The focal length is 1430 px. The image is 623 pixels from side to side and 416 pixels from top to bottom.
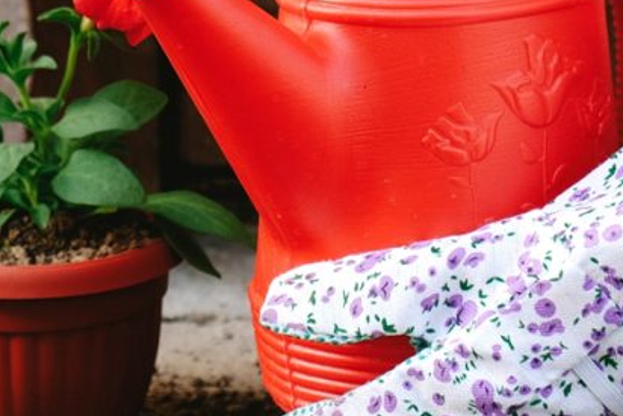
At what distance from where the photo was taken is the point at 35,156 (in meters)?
1.16

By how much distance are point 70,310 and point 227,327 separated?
0.35 metres

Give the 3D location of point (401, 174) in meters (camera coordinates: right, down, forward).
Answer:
(0.05, -0.02, 0.86)

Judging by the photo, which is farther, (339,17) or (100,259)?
(100,259)

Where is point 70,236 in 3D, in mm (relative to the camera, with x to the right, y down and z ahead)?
(-198, 23, 1176)

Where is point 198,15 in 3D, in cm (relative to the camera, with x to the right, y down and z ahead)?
(-7, -11, 82)

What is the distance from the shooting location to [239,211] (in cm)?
167

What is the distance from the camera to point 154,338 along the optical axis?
1.20 metres

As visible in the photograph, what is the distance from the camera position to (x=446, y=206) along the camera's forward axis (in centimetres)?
86

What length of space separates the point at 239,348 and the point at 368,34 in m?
0.60

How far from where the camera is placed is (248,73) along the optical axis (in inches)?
32.9

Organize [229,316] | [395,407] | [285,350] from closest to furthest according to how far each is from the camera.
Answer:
[395,407] < [285,350] < [229,316]

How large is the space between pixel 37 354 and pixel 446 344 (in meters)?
0.46

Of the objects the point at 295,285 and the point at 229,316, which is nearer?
the point at 295,285

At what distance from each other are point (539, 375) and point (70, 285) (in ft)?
1.55

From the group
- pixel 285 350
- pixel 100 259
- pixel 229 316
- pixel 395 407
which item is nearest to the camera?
pixel 395 407

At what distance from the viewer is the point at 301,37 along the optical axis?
86cm

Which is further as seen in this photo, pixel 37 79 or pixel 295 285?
pixel 37 79

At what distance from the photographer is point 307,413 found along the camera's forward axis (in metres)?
0.84

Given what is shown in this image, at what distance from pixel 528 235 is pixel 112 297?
1.49ft

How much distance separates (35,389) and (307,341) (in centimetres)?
34

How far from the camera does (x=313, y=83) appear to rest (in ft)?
2.79

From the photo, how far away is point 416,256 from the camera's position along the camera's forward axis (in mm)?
785
